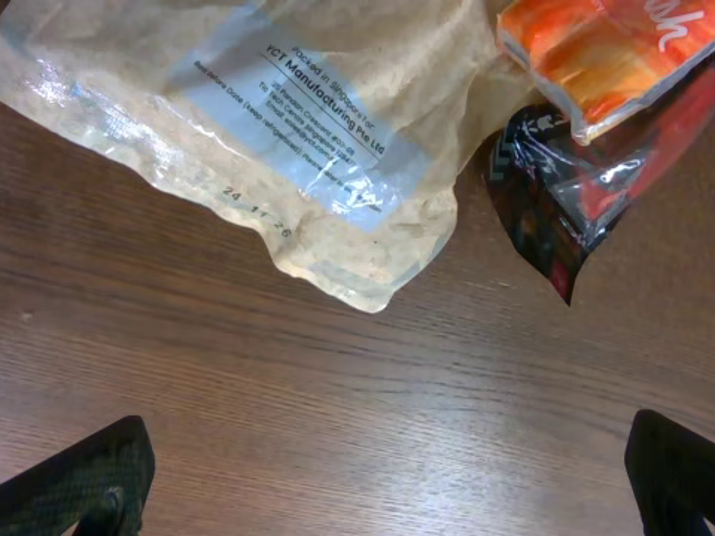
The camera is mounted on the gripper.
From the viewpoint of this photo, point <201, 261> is 19 centimeters away.
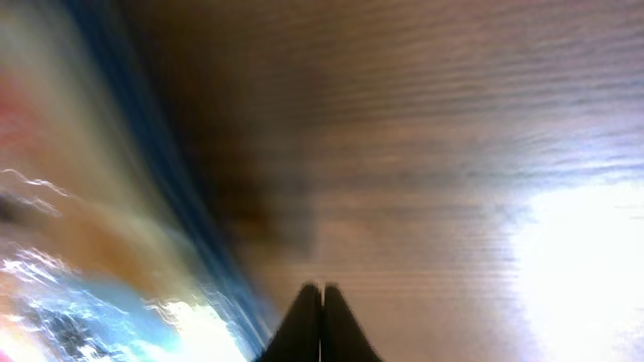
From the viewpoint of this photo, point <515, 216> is 9 centimeters away.
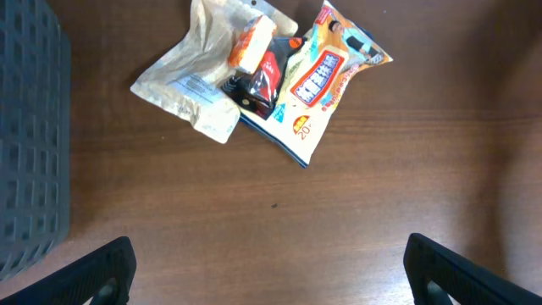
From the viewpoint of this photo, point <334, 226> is 40 centimeters away.
